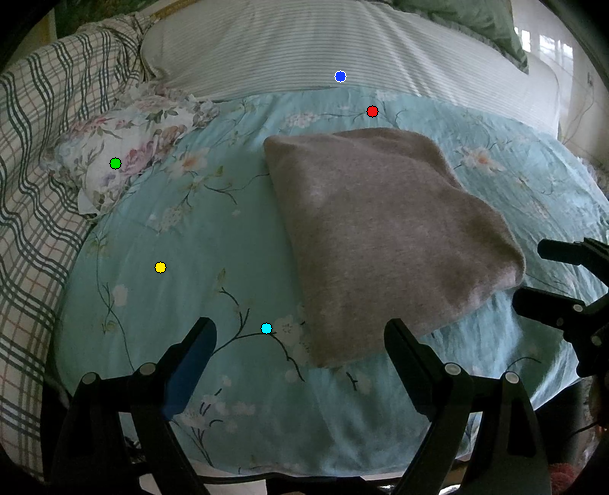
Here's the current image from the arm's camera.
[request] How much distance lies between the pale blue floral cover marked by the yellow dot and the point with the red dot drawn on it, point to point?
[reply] 48.1 cm
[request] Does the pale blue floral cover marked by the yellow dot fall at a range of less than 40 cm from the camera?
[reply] yes
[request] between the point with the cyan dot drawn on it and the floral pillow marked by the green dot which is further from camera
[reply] the floral pillow marked by the green dot
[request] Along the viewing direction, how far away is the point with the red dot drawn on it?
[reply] 41.6 cm
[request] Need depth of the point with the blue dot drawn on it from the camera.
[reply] 45.6 cm
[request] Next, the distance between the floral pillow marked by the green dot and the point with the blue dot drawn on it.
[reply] 56.6 cm
